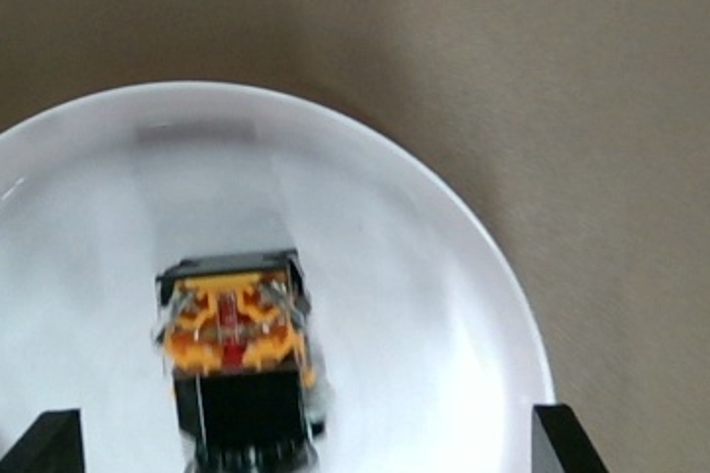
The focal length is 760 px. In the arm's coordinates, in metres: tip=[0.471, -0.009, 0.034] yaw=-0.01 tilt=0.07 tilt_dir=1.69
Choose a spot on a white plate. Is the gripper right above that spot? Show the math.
White plate: at (6, 307)
Where the gripper would land: (313, 385)
Error right in the image: about -0.083 m
Error up in the image: about 0.015 m
Image right, in the arm's axes = (cos(yaw), sin(yaw)) = (cos(-0.01), sin(-0.01)) = (1.000, -0.010)
Image up, in the arm's axes = (-sin(yaw), cos(yaw)) = (0.010, 1.000)
Move = error right * image right + error up * image up = -0.083 * (1.000, -0.010) + 0.015 * (0.010, 1.000) = (-0.083, 0.016) m
New position = tip + move = (0.471, -0.009) + (-0.083, 0.016) = (0.388, 0.007) m
Distance to move = sqrt((-0.083)^2 + 0.016^2) = 0.085 m
Lined up (within 0.02 m)? 0.085 >= 0.02, so no
